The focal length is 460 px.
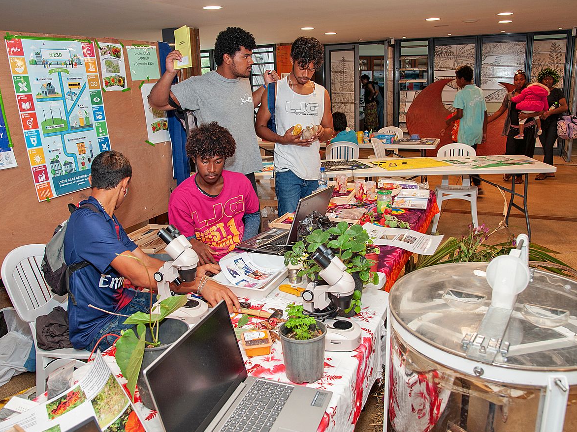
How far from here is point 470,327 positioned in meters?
1.18

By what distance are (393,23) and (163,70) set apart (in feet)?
15.8

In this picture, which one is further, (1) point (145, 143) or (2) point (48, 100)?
(1) point (145, 143)

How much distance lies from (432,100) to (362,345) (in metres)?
8.64

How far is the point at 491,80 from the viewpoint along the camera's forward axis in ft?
33.4

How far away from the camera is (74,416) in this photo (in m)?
1.05

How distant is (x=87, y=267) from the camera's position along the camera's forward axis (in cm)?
188

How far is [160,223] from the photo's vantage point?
14.6 ft

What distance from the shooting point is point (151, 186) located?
3889 mm

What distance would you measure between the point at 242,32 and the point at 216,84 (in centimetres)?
37

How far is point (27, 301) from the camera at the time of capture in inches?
88.3

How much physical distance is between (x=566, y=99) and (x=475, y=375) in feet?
34.6

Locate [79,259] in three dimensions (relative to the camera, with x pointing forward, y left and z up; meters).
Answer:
(1.87, 0.86, -0.18)

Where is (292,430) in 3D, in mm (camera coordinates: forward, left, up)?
(1139, -10, -532)

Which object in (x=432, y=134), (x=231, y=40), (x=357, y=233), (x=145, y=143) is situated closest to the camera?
(x=357, y=233)

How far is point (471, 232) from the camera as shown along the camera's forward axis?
2796 mm

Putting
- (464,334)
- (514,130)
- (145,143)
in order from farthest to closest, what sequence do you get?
(514,130)
(145,143)
(464,334)

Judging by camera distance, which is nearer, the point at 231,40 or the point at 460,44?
the point at 231,40

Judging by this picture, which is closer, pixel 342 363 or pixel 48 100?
pixel 342 363

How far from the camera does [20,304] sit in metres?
2.16

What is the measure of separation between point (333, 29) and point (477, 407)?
7666 millimetres

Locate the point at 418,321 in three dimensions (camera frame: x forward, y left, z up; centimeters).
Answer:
(125, -35, -29)

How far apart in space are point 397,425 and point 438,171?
3.40m
